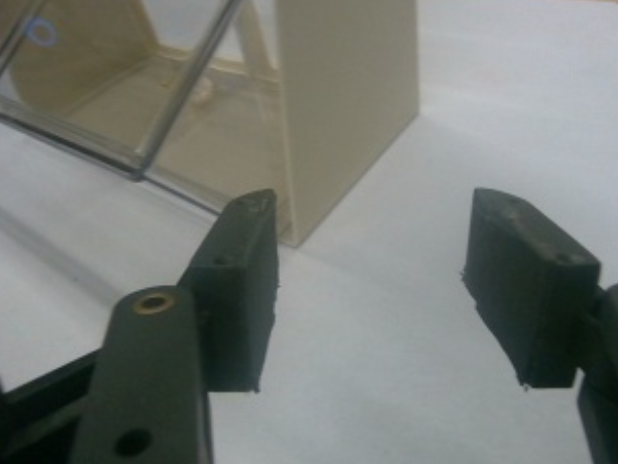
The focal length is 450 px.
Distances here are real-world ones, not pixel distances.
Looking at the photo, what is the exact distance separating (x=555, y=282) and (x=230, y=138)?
0.243 m

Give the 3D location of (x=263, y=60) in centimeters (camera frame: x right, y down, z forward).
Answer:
(-3.2, -12.4, 32.5)

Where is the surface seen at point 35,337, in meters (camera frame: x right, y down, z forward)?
(-0.122, 0.048, 0.209)

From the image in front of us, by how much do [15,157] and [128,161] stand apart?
9.29 inches

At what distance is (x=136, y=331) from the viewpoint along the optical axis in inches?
2.73

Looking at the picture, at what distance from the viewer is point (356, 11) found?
0.193 m

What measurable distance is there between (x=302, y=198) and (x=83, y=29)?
0.879ft

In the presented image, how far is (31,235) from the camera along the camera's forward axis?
0.262 meters

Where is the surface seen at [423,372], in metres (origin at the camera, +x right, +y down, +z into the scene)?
(0.042, 0.051, 0.160)

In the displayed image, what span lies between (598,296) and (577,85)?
24.6 cm

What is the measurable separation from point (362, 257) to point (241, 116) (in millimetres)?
152

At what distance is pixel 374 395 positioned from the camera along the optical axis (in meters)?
0.158

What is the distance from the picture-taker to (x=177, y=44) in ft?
1.275

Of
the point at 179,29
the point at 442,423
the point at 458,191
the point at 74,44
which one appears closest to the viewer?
the point at 442,423

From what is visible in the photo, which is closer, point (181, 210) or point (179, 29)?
point (181, 210)

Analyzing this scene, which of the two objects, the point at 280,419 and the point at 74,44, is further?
the point at 74,44

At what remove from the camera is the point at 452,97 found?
27.8 centimetres

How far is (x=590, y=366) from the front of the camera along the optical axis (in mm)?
70

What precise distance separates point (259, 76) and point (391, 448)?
0.271 meters

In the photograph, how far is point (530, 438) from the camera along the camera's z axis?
138 mm

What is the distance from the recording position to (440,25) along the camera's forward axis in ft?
1.147

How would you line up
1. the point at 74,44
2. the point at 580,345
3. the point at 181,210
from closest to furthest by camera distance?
the point at 580,345 < the point at 181,210 < the point at 74,44

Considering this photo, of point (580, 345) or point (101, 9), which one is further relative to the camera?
point (101, 9)
